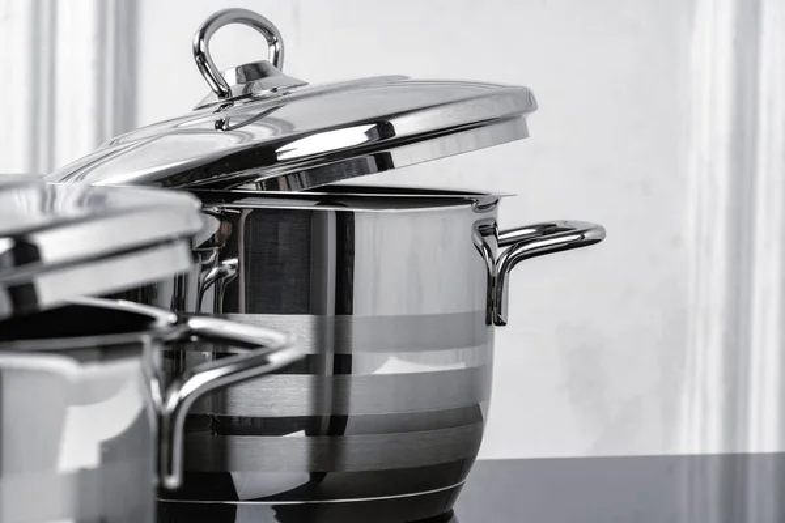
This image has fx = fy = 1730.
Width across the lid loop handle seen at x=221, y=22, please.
4.5 cm
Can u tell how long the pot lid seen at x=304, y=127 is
22.8 cm
